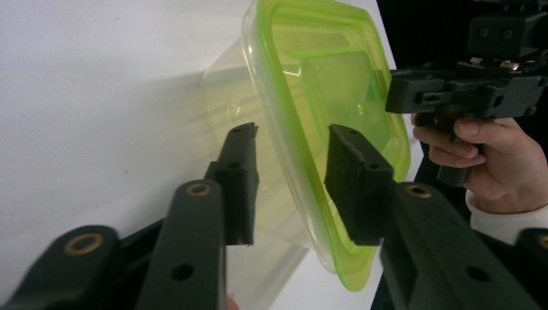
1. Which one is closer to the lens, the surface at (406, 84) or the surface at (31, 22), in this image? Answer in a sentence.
Of the surface at (406, 84) and the surface at (31, 22), the lower depth value goes to the surface at (31, 22).
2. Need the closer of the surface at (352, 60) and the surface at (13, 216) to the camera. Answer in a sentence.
In the depth comparison of the surface at (352, 60) and the surface at (13, 216), the closer one is the surface at (13, 216).
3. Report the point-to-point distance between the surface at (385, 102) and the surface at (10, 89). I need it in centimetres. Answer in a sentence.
The distance separating the surface at (385, 102) and the surface at (10, 89) is roughly 19.4 centimetres.
